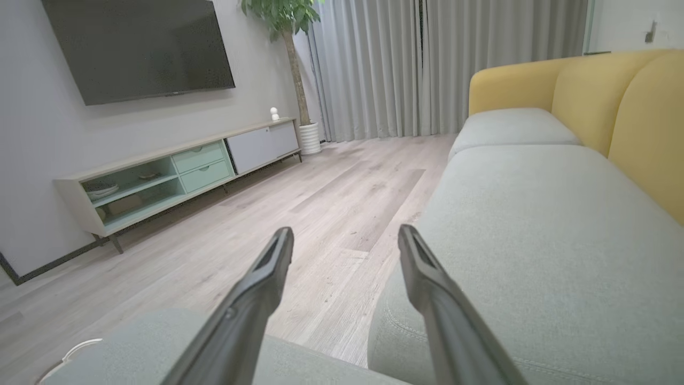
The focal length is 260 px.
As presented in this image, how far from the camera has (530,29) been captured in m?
2.384

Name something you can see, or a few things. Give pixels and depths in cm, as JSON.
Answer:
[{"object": "TV cabinet", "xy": [176, 171], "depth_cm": 179.9}]

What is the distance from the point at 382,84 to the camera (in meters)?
3.201

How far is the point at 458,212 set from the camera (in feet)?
2.183

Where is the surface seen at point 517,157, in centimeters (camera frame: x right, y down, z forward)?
(63.2, -20.7, 94.4)

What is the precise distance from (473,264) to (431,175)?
1565 millimetres

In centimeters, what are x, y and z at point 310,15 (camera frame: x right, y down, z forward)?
(-30.9, -194.3, 253.5)

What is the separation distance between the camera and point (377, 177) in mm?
2077

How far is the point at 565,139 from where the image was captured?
1123 millimetres

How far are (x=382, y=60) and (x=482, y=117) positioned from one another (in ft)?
5.877

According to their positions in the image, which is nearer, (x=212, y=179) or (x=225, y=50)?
(x=212, y=179)

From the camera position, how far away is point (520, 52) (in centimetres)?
249.6

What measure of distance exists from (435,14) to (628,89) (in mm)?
2408

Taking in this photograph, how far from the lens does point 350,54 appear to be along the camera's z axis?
321.4cm

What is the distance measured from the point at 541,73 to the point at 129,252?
9.872 feet

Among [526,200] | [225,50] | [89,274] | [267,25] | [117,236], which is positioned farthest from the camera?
[267,25]

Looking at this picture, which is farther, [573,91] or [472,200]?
[573,91]

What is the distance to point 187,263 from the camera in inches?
52.83
